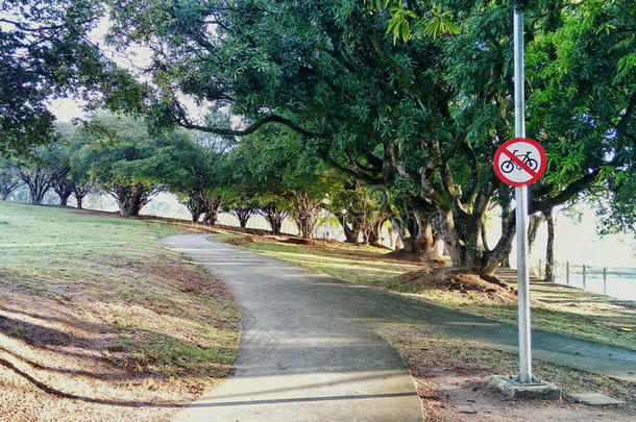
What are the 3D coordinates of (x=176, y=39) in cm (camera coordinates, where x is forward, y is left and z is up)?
(916, 290, 353)

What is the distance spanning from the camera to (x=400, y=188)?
13625mm

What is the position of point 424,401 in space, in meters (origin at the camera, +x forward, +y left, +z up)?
(5.06, -1.21, -2.16)

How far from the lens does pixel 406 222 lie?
30.6 meters

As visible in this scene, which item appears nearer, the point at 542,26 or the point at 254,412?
the point at 254,412

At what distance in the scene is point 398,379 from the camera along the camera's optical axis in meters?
5.60

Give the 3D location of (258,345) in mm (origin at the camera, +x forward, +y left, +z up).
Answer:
(7043, 946, -2122)

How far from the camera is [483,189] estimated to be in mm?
14586

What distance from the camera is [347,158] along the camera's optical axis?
15.3 meters

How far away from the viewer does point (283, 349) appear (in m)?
6.82

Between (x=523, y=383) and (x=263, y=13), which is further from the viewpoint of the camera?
(x=263, y=13)

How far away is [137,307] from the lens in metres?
7.50

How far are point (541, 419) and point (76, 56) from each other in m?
7.61

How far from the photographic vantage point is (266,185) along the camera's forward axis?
3494 cm

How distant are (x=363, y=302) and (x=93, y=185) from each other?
150 ft

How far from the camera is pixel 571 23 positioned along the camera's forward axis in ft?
26.4

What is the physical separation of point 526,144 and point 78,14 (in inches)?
258

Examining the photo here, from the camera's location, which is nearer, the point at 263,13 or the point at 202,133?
the point at 263,13

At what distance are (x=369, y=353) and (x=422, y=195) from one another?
7.94 meters

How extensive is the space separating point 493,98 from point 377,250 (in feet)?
79.0

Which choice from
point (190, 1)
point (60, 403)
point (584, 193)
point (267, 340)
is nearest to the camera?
point (60, 403)

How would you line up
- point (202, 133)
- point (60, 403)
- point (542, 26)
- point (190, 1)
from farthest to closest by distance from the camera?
point (202, 133)
point (190, 1)
point (542, 26)
point (60, 403)

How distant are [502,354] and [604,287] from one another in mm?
18190
